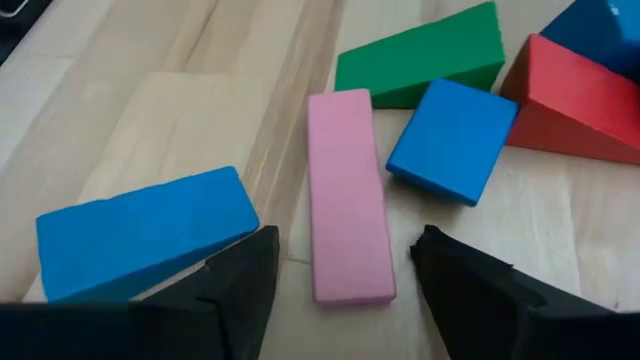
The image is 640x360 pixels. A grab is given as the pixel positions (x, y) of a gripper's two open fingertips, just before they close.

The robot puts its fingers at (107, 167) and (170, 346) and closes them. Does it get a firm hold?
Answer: Yes

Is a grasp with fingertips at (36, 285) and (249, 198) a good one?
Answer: No

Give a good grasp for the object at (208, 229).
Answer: [[143, 174], [184, 300]]

